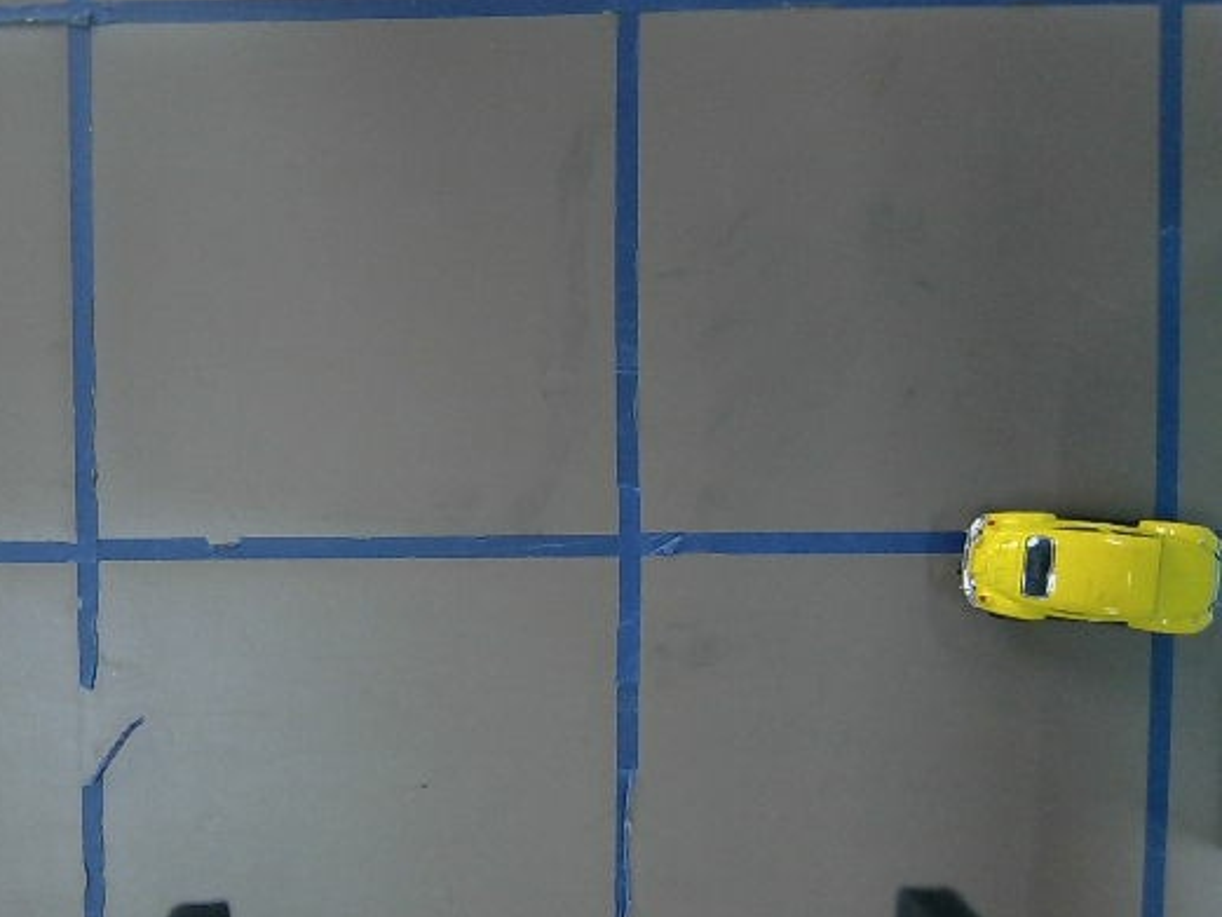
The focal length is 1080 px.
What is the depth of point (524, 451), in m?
0.488
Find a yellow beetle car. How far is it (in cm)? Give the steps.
Location: (1030, 566)
Edges: (1087, 620), (1094, 524)
Apparent size = sqrt((1094 - 1087)**2 + (620 - 524)**2) = 96 px
Real size ~ 4.0 cm
Depth = focal length * real size / apparent size = 1080 * 4.0 / 96 = 45.0 cm
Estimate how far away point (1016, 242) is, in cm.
47.8
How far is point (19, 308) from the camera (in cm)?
49.0
